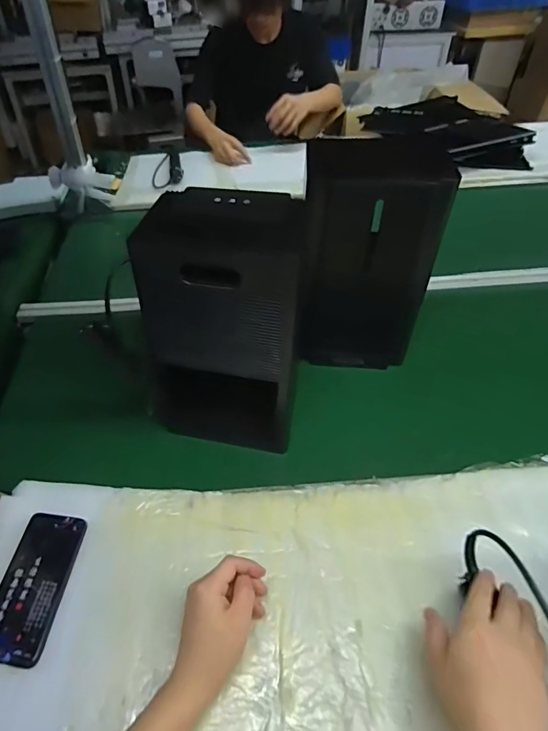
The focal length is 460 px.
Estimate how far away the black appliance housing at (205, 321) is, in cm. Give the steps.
Opposite edges: (218, 190), (218, 442)
True size ≈ 34.1 cm
Size in the image = 442 - 190 = 252 px
Distance from the camera = focal length × true size / size in the image = 460 × 34.1 / 252 = 62.2 cm
